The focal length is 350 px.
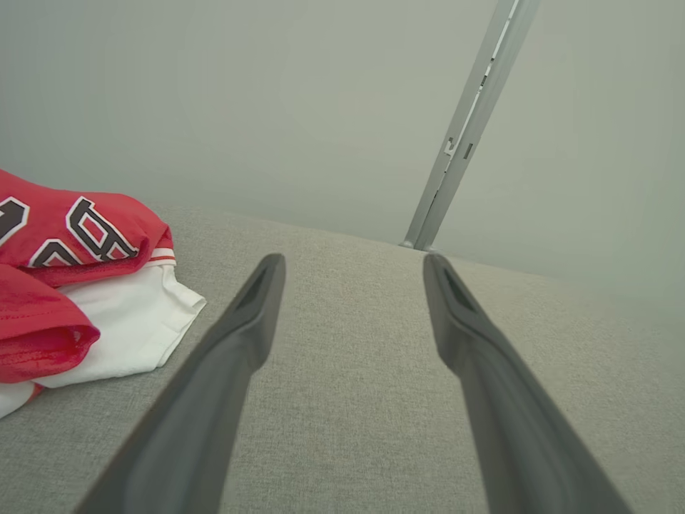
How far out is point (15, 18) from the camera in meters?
0.55

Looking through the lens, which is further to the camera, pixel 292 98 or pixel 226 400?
pixel 292 98

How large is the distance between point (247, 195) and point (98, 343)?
56.2 cm

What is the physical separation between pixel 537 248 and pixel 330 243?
64.7cm

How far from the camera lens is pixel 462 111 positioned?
2.305 ft

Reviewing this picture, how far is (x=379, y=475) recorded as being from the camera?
23.1 centimetres

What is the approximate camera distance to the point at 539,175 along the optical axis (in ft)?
2.56

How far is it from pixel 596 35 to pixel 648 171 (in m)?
0.35

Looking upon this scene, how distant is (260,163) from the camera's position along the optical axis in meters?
0.72

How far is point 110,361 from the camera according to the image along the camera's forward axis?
23.0 cm

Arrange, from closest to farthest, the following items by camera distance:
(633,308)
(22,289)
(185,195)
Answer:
(22,289) < (633,308) < (185,195)

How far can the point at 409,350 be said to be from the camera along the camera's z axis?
12.92 inches

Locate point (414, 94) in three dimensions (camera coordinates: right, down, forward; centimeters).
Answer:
(14.3, -32.0, 67.7)

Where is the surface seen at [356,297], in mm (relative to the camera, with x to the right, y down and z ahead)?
(15, 43, 374)

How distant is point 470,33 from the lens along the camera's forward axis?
0.63 m

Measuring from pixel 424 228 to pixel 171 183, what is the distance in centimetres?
57.7

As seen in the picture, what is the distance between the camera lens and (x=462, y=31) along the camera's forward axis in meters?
0.63

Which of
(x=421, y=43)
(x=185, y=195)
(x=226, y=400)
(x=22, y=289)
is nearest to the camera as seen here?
(x=226, y=400)

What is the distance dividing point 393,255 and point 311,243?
117 mm

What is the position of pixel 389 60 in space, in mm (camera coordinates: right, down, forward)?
(89, -371, 643)

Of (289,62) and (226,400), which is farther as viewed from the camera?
(289,62)

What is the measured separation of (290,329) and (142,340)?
11.6 centimetres

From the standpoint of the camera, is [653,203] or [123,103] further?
[653,203]
